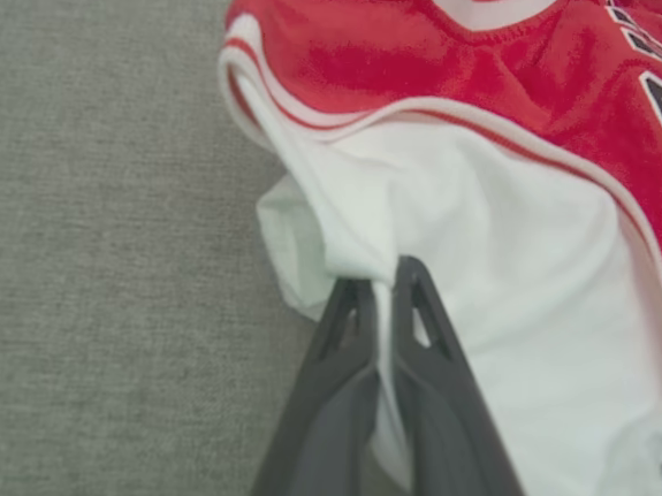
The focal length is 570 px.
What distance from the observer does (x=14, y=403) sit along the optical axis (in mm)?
138

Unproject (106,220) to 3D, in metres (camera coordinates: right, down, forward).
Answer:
(-0.061, -0.008, 0.162)

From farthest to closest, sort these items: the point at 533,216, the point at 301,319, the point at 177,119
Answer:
the point at 177,119, the point at 301,319, the point at 533,216

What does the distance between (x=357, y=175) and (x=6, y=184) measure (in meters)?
0.108

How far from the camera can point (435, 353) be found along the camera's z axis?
0.080 meters

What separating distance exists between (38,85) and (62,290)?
0.243 ft

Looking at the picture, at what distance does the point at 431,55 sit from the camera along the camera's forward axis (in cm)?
16.4

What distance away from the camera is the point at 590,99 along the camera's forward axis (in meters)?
0.173

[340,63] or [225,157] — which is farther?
[225,157]

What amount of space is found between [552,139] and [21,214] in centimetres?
15.5

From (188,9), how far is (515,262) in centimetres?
15.4

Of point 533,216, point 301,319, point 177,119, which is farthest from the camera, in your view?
point 177,119

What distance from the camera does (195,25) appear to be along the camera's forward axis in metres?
0.203

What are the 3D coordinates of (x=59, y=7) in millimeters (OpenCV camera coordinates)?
(-94, -84, 205)

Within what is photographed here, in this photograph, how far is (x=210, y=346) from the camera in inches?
5.72

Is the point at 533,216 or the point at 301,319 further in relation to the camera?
the point at 301,319

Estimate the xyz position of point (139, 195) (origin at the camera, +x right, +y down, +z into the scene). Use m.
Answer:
(-0.053, -0.015, 0.166)

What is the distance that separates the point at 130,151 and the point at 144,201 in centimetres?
1.9

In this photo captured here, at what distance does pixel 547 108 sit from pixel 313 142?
9.8cm

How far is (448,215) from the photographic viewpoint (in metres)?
0.121

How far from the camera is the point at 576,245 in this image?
12.5cm

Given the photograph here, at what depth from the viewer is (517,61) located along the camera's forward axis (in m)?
0.184

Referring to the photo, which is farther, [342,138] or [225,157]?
[225,157]
